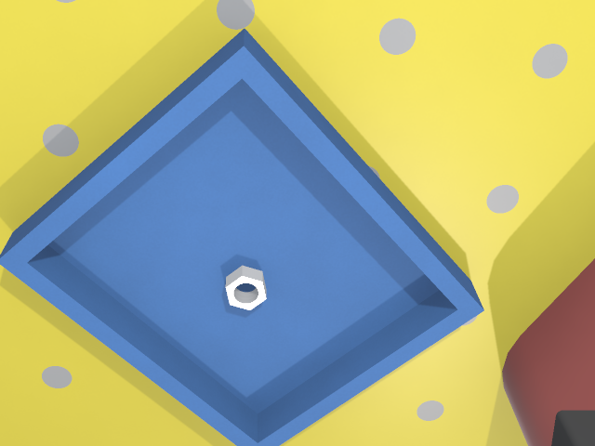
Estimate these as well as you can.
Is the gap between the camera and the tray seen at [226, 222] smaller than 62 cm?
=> Yes.
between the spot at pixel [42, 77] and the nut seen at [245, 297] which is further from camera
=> The nut seen at [245, 297].
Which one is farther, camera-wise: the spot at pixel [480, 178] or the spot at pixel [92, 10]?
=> The spot at pixel [480, 178].
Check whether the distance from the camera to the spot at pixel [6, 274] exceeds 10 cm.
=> Yes.
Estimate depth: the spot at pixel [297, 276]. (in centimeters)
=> 26.2 cm.
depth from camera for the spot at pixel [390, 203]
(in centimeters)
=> 23.8 cm.
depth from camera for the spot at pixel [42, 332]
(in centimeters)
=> 27.2 cm.
